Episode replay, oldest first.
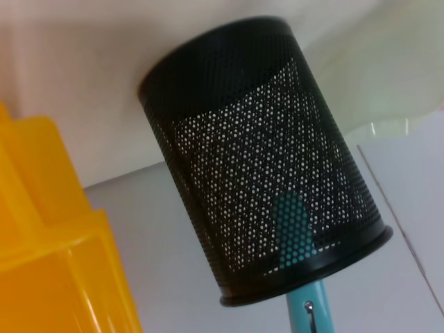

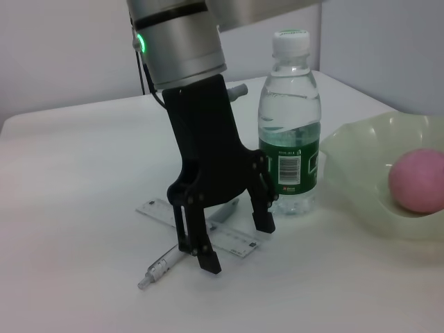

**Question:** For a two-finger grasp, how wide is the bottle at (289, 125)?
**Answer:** About 57 mm

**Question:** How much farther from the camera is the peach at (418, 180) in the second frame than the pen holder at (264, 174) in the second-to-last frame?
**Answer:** 231 mm

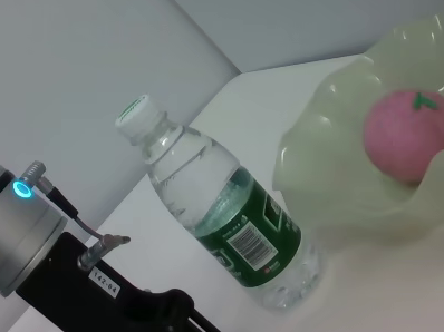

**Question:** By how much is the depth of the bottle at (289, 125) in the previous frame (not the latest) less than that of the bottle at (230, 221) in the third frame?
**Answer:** 70 mm

